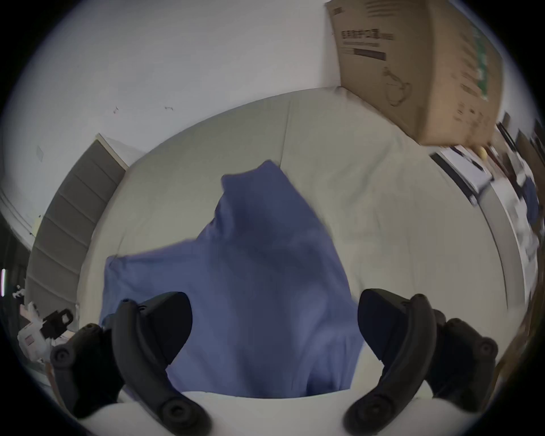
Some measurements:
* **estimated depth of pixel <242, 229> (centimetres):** 26.3
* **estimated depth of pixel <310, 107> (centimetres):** 46.4
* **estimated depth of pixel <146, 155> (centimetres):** 68.6
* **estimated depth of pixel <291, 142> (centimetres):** 36.4
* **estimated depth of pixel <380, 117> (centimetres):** 37.1
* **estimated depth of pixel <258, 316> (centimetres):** 18.8
